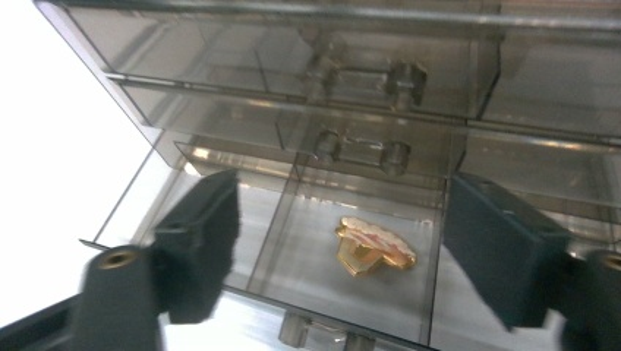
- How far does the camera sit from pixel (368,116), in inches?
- 4.4 in
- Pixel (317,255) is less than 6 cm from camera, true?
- No
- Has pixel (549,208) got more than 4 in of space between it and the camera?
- Yes
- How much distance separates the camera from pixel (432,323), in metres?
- 0.134 m
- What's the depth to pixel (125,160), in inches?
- 8.1 in
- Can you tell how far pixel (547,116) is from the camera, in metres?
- 0.091 m
